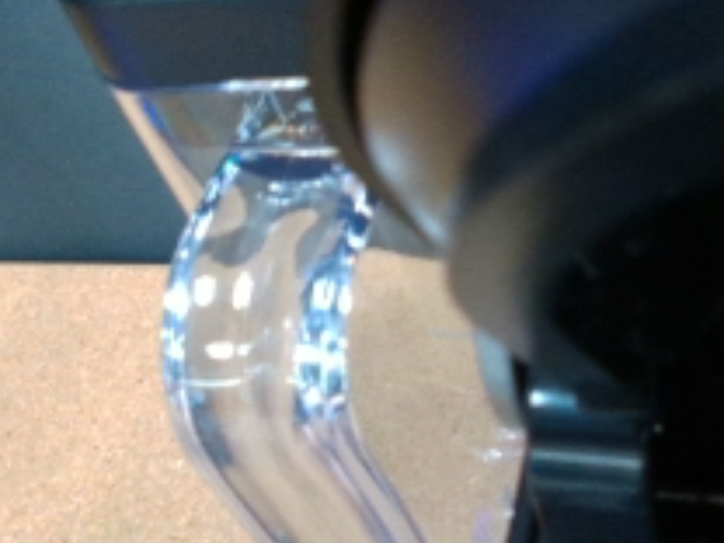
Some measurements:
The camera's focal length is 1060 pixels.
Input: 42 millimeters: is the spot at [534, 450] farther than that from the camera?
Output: yes
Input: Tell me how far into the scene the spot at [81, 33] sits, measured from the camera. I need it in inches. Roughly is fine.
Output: Roughly 6 inches.
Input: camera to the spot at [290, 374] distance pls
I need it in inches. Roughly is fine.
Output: 6 inches from the camera.
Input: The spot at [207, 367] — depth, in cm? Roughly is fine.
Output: 15 centimeters, roughly.
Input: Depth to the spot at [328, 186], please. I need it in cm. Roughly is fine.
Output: Its depth is about 16 centimeters.
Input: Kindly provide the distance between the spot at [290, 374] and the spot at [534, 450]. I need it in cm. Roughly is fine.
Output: 6 centimeters
